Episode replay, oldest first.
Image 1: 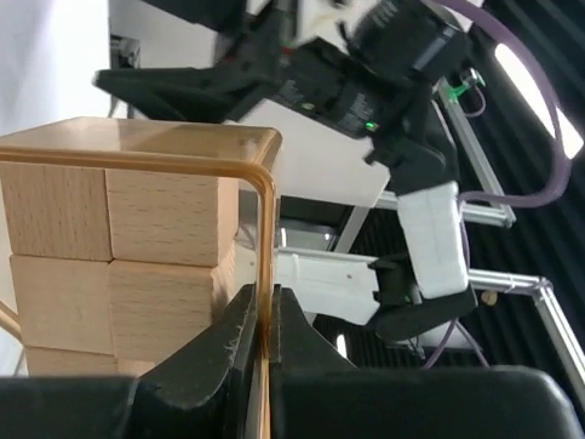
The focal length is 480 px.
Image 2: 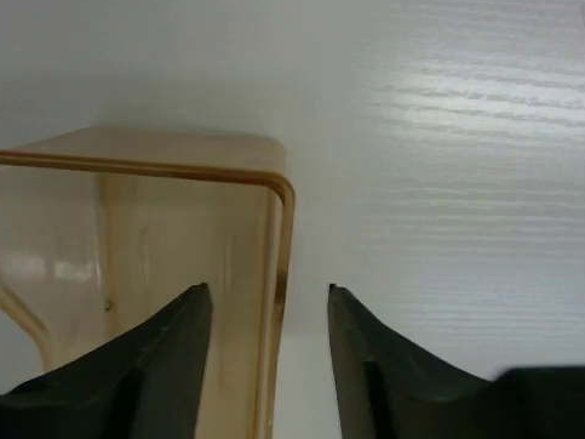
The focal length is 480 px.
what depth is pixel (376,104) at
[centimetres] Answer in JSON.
{"answer_cm": 16.4}
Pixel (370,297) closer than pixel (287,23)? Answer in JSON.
{"answer": false}
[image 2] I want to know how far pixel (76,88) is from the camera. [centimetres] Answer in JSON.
{"answer_cm": 16.4}
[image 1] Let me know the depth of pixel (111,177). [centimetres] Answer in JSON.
{"answer_cm": 11.7}
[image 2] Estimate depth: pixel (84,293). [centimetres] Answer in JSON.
{"answer_cm": 17.0}
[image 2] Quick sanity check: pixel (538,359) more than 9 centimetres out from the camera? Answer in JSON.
{"answer": true}
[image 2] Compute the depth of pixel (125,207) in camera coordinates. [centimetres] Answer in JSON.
{"answer_cm": 17.5}
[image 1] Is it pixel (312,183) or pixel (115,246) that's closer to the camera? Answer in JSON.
{"answer": "pixel (115,246)"}
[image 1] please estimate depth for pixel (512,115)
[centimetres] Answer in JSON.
{"answer_cm": 327.7}
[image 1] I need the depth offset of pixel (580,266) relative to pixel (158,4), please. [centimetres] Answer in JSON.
{"answer_cm": 232.6}
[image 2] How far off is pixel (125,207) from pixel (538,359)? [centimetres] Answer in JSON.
{"answer_cm": 17.9}
